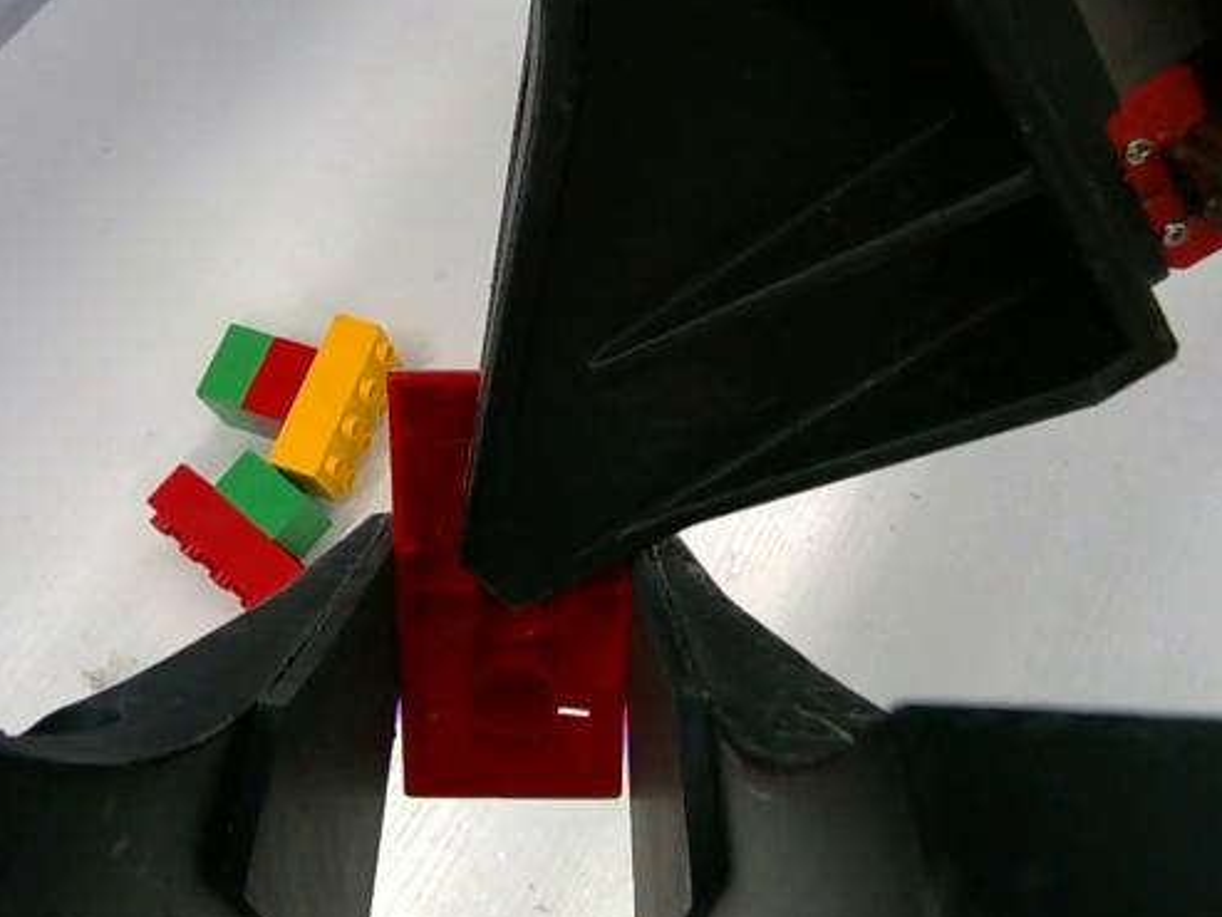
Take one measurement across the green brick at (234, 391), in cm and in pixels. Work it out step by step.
Real span ≈ 3.9 cm
Endpoints: (234, 325), (234, 427)
Apparent span = 427 - 325 = 102 px
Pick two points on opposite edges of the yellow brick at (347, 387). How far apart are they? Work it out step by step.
Real span ≈ 6.5 cm
Endpoints: (305, 483), (375, 325)
Apparent span = √((375 - 305)² + (483 - 325)²) = 173 px
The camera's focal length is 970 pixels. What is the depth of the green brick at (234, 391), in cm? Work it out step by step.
Depth = focal length × real span / apparent span = 970 × 3.9 / 102 = 37.1 cm
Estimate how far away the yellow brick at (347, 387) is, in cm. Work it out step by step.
Depth = focal length × real span / apparent span = 970 × 6.5 / 173 = 36.4 cm
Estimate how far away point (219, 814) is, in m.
0.065
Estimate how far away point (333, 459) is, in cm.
35.0
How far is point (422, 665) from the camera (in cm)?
13.2
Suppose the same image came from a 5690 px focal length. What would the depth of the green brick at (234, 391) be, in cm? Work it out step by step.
Depth = focal length × real span / apparent span = 5690 × 3.9 / 102 = 217.6 cm
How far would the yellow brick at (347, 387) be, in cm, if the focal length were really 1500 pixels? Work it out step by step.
Depth = focal length × real span / apparent span = 1500 × 6.5 / 173 = 56.4 cm
